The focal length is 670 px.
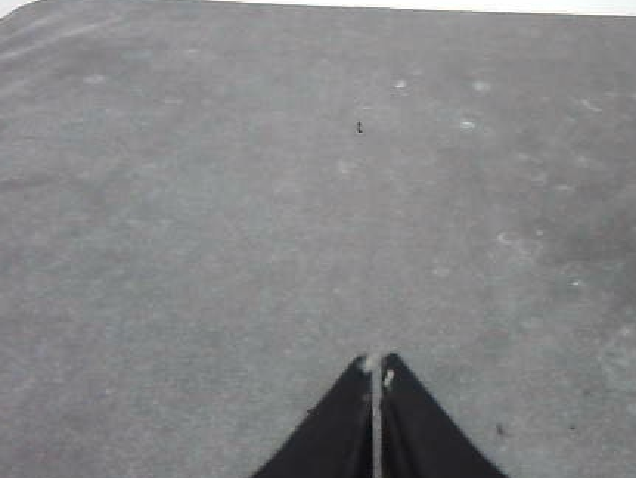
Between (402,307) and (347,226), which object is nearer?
(402,307)

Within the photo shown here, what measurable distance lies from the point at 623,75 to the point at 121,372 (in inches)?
18.28

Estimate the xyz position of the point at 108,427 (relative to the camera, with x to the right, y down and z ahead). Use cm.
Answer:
(-8.0, 7.2, 26.9)

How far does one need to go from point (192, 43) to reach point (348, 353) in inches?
16.47

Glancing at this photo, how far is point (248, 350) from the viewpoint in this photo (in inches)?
11.78

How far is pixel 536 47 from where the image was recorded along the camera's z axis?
59.9 cm

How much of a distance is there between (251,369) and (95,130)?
10.31 inches

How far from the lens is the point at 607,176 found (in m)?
0.412

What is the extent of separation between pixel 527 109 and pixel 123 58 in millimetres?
344

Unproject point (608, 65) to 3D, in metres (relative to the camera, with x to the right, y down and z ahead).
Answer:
(0.253, -0.152, 0.563)

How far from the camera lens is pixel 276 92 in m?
0.529

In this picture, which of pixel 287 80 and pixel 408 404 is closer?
pixel 408 404

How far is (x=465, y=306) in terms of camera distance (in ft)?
1.039

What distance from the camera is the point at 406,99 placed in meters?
0.514

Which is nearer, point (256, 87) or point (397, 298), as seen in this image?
point (397, 298)

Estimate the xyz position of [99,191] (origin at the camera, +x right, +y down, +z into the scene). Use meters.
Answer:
(-0.129, -0.029, 0.413)

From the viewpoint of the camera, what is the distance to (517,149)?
44.2 centimetres

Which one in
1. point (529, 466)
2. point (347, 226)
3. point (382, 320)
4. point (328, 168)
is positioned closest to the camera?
point (529, 466)

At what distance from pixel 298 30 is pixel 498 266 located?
39.3 cm

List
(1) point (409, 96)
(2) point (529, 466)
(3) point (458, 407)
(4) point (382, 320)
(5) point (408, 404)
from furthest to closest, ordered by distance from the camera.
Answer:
1. (1) point (409, 96)
2. (4) point (382, 320)
3. (3) point (458, 407)
4. (2) point (529, 466)
5. (5) point (408, 404)

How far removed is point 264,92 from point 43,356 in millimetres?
291

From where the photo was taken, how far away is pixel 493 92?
1.711 ft

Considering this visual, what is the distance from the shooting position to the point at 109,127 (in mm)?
483
